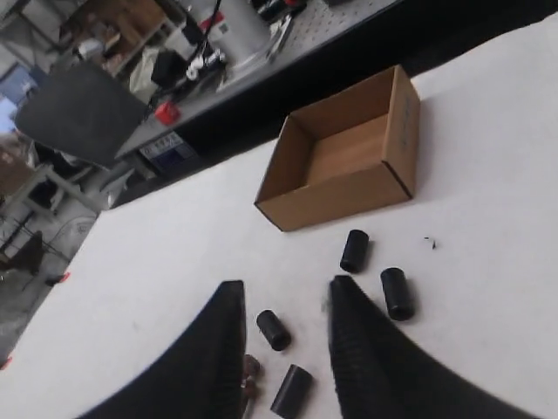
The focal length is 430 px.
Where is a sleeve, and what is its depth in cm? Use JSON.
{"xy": [274, 329], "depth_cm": 33.9}
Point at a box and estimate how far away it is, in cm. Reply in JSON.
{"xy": [336, 197], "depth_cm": 39.2}
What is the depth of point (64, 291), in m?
0.687
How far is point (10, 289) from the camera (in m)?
2.571
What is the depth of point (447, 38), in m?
0.539
